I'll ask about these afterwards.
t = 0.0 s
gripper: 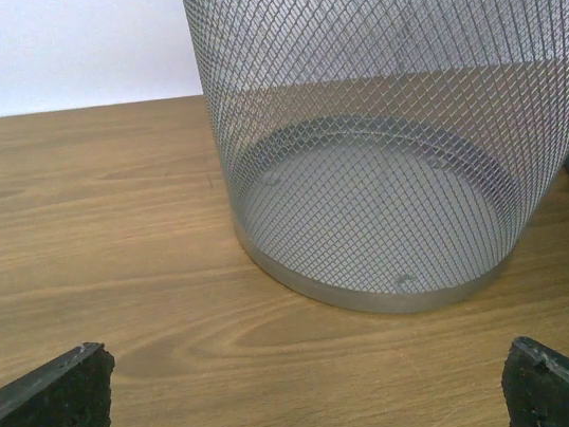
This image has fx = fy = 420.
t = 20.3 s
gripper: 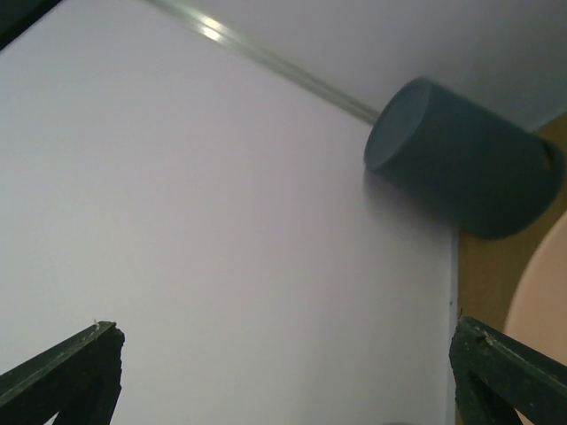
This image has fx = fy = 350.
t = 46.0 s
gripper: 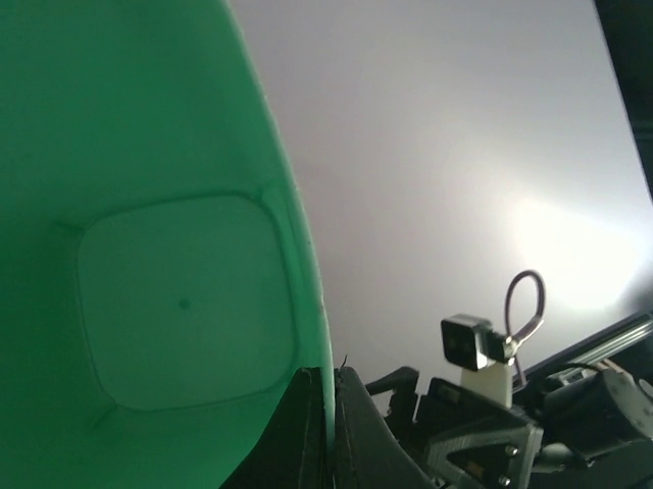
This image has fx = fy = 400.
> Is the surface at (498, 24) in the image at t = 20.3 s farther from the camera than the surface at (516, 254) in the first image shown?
yep
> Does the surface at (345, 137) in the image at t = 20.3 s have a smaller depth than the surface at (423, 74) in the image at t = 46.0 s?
nope
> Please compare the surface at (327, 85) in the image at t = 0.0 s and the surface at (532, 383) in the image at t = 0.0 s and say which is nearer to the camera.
the surface at (532, 383) in the image at t = 0.0 s
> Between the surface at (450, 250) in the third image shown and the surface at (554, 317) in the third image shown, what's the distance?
25.6 cm
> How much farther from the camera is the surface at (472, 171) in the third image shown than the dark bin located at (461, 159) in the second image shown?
9.0 cm
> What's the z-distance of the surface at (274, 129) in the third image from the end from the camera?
16.0 cm
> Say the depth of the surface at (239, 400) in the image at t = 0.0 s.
18.0 cm
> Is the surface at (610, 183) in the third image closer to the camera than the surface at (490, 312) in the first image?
nope
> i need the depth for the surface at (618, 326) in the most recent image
77.4 cm
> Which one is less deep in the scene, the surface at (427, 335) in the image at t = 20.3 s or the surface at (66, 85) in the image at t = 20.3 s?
the surface at (66, 85) in the image at t = 20.3 s
